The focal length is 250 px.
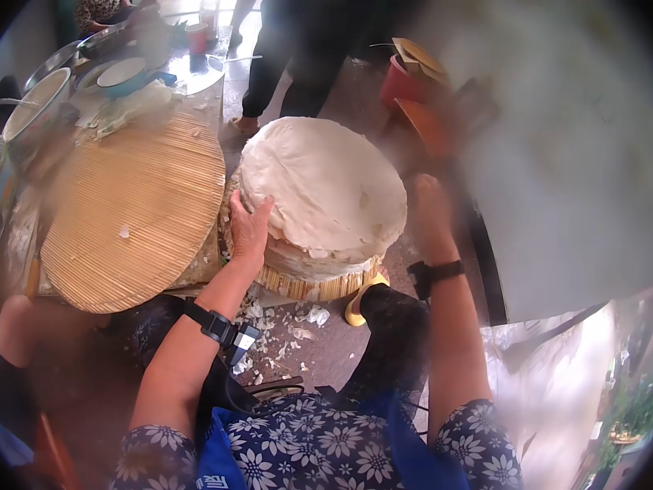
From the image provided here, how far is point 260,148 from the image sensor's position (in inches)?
17.80

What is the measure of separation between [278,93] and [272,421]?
3.443 ft

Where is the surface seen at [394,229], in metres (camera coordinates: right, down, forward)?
(0.139, -0.031, 0.501)

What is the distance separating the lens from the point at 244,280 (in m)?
0.34

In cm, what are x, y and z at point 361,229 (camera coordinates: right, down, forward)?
(6.4, -2.8, 46.1)

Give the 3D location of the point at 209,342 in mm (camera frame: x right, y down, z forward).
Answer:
(-155, 131, 289)

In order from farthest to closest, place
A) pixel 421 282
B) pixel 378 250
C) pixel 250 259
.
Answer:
pixel 378 250, pixel 421 282, pixel 250 259

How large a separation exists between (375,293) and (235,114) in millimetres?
992

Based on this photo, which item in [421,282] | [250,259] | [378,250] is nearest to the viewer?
[250,259]

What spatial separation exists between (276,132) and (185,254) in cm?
31.4

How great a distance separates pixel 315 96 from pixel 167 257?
68.0 cm

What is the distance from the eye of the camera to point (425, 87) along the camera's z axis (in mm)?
1073

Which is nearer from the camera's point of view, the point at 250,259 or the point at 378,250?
the point at 250,259

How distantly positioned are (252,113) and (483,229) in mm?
1251

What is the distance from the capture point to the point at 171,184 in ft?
1.17

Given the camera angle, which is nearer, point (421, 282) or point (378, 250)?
point (421, 282)

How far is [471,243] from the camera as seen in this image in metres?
1.17

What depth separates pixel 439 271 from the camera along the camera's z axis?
15.37 inches

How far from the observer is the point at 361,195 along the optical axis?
0.50 metres

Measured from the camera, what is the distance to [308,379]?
746 millimetres

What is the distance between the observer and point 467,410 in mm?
205

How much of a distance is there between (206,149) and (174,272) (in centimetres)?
23.0
